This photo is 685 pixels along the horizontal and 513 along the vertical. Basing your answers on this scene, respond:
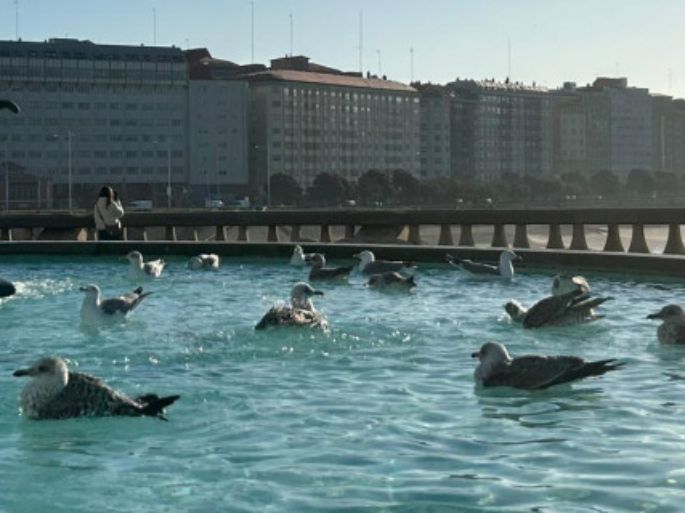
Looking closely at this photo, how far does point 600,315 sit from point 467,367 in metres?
4.15

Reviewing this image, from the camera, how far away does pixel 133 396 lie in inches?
385

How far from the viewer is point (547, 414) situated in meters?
9.90

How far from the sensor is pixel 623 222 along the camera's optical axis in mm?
31474

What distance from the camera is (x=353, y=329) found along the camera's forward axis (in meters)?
14.9

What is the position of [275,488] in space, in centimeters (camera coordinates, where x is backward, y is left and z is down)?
(-755, 42, 141)

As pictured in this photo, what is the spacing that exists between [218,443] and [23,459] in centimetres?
139

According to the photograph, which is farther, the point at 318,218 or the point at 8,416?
the point at 318,218

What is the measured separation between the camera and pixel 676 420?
965 cm

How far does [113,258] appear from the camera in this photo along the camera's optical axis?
2605cm

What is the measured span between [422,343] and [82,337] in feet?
13.3

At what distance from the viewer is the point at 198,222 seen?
33.6 meters

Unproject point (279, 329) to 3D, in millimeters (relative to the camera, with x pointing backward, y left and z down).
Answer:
(-14188, 729, 840)

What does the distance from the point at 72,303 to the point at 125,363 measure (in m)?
5.95

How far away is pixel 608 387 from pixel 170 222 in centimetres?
2294

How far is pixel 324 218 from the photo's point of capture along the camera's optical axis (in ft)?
106

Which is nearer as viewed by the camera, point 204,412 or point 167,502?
point 167,502

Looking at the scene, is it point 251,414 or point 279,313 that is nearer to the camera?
point 251,414

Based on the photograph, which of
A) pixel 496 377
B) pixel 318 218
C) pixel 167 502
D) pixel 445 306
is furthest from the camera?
pixel 318 218

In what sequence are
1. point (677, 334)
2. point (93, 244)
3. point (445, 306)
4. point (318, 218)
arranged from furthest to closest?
1. point (318, 218)
2. point (93, 244)
3. point (445, 306)
4. point (677, 334)

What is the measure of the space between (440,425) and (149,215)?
24.4 m

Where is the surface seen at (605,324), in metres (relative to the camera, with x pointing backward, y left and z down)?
(-15.46, -3.19, 0.82)

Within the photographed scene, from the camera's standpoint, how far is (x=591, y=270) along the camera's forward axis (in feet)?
72.7
